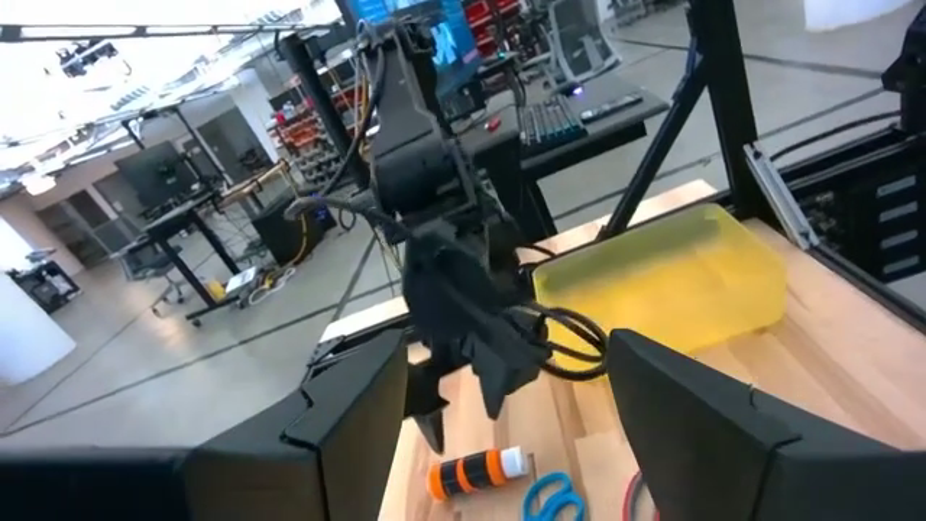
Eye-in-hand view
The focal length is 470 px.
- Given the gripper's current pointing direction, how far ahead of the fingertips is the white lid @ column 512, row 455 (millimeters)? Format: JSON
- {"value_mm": 266}
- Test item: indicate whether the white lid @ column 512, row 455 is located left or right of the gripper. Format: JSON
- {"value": "right"}
